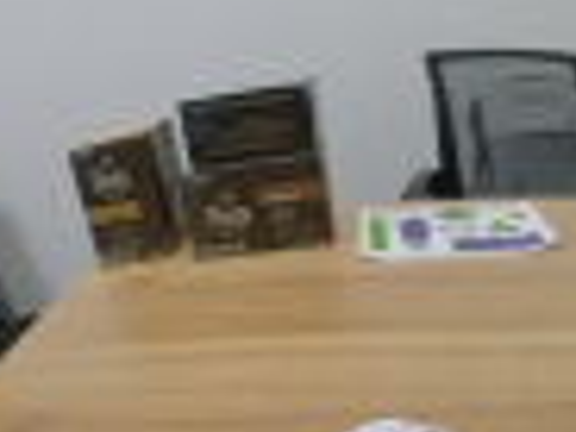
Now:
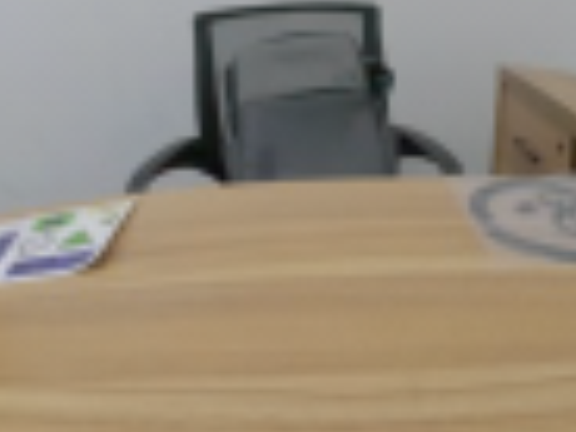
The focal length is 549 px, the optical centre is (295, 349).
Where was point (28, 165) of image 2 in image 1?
hidden
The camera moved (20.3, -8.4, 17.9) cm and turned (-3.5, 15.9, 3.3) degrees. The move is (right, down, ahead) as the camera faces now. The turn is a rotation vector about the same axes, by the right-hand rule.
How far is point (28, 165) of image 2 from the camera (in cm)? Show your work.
In image 1: hidden, so can't triangulate
Depth ≈ 166.4 cm
